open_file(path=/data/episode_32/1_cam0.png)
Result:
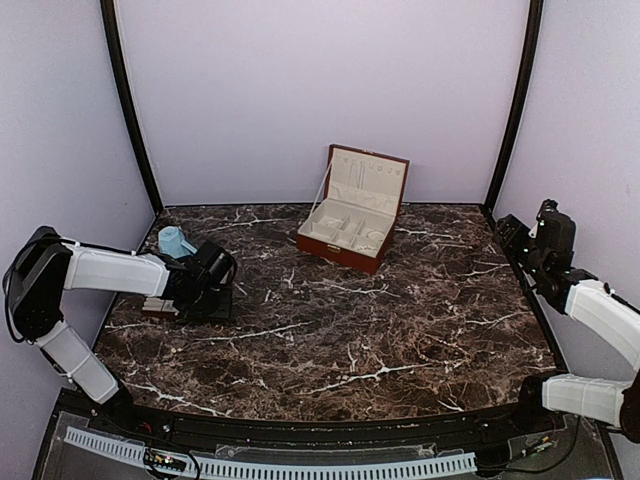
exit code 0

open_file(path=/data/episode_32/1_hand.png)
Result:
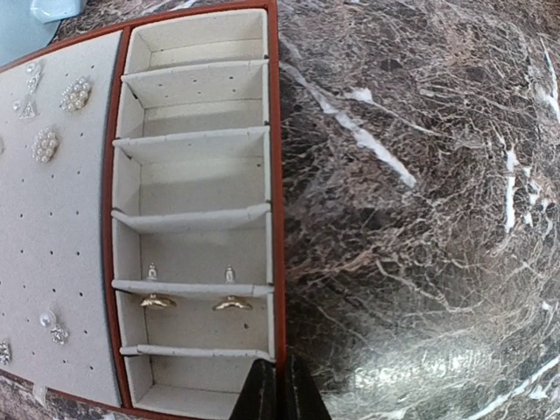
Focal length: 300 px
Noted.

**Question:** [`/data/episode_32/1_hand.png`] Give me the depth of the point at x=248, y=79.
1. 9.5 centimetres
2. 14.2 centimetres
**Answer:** 1

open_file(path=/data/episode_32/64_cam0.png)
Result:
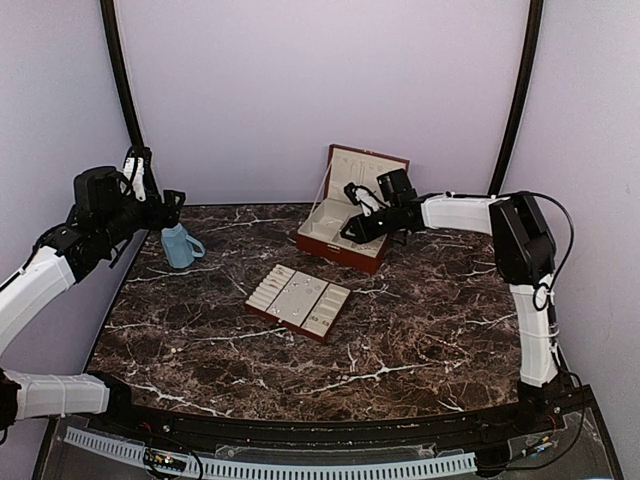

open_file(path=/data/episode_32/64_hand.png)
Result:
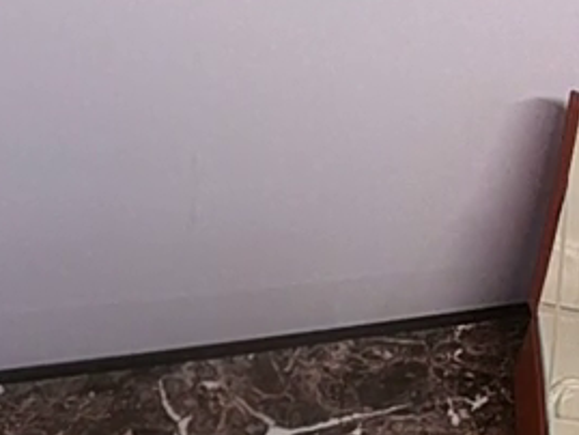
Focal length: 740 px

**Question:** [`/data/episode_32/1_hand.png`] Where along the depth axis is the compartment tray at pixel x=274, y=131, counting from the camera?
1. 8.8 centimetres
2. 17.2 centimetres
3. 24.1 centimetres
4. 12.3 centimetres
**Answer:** 1

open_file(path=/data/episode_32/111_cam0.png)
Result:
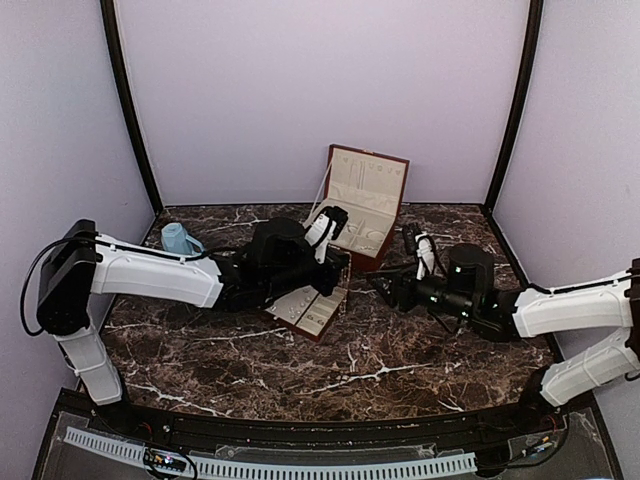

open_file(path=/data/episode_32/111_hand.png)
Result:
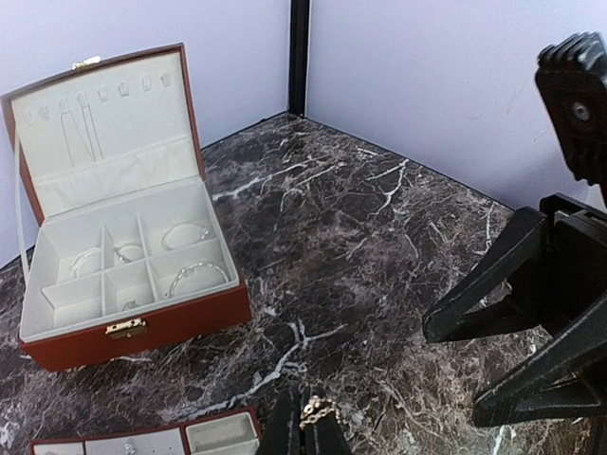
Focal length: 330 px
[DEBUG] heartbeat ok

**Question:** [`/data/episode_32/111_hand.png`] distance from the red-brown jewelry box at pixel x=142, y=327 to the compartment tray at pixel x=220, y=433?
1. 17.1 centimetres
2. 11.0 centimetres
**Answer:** 2

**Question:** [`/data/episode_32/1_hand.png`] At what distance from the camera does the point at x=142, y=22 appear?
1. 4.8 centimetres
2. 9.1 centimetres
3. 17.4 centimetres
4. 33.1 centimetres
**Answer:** 2

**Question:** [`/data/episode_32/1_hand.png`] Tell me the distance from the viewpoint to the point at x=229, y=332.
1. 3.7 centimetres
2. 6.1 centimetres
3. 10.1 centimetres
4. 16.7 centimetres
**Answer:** 3

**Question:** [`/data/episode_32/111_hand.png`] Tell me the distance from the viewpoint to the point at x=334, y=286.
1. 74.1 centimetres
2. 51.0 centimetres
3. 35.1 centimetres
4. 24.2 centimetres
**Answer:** 3

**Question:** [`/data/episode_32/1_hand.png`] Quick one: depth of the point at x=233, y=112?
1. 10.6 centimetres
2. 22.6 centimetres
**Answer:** 1

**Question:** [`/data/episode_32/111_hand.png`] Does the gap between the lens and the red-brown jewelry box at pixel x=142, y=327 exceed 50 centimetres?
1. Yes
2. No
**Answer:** 2

